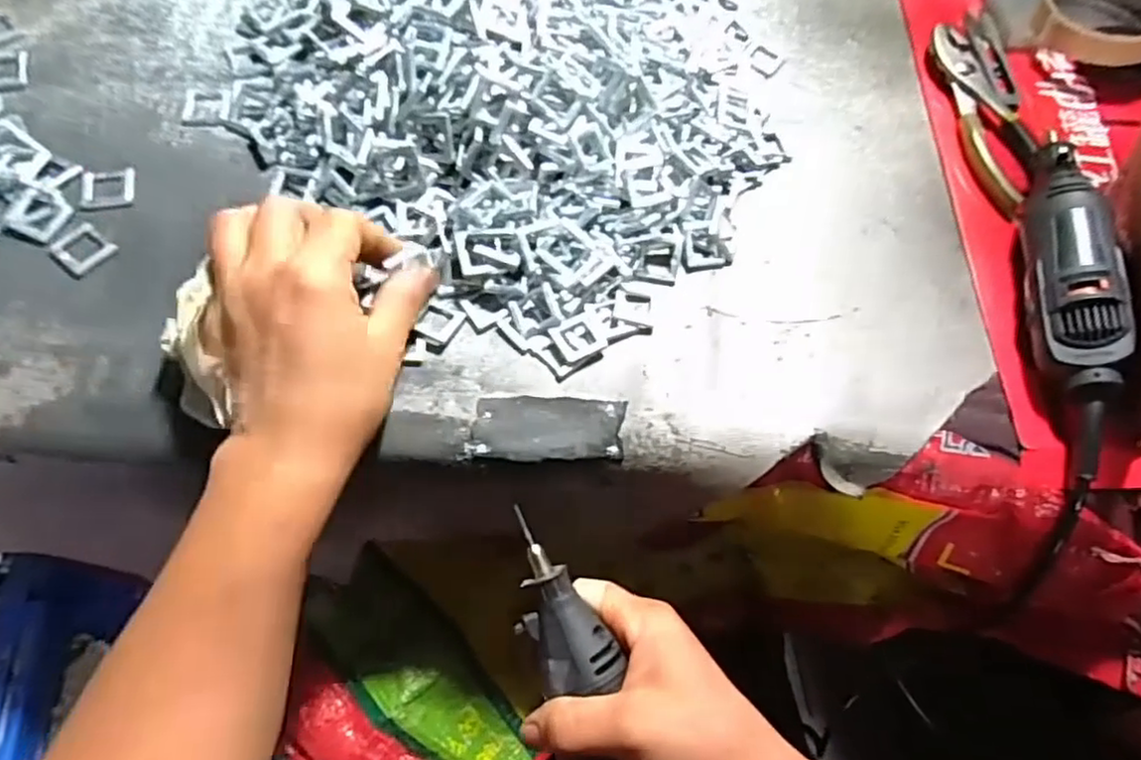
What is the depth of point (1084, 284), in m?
0.368
